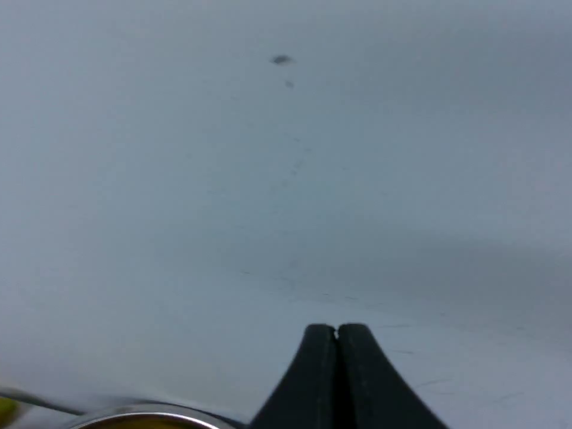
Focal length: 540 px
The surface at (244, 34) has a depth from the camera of 27 centimetres.
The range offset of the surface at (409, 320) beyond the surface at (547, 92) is 6 centimetres.
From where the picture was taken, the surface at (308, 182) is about 28 centimetres away.
